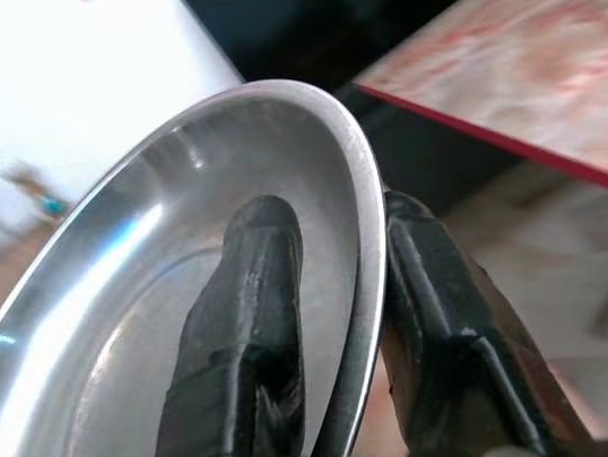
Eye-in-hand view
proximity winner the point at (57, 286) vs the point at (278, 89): The point at (278, 89)
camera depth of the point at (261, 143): 161 mm
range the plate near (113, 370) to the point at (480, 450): 158 mm
